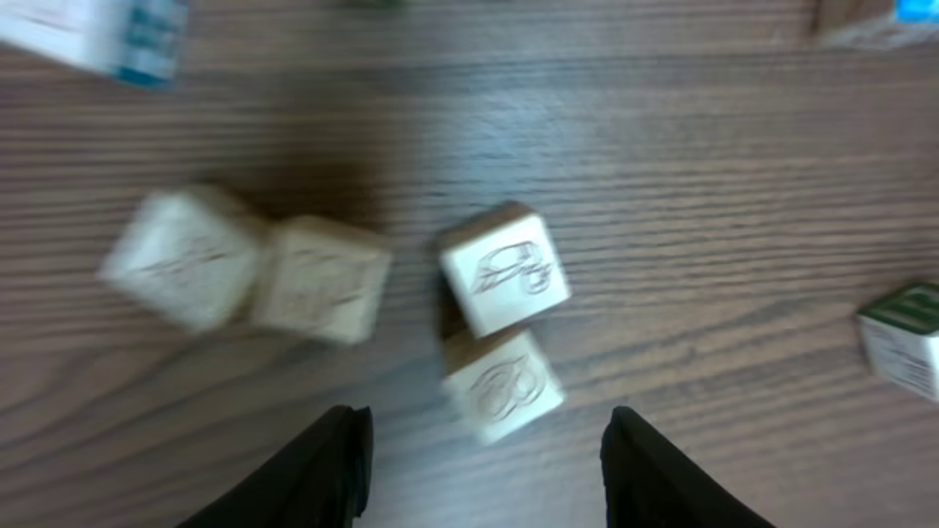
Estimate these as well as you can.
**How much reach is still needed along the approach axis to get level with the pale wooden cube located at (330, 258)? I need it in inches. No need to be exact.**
2 in.

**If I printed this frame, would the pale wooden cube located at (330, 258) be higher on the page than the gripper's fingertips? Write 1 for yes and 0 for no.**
1.

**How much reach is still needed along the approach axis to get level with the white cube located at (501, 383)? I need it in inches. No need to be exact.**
2 in.

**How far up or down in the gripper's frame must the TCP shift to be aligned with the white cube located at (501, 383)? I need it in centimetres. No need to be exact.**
3 cm down.

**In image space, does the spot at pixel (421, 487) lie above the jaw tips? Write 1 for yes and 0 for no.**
0.

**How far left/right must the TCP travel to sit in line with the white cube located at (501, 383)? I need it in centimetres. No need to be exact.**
1 cm right.

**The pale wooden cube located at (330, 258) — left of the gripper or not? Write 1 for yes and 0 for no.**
1

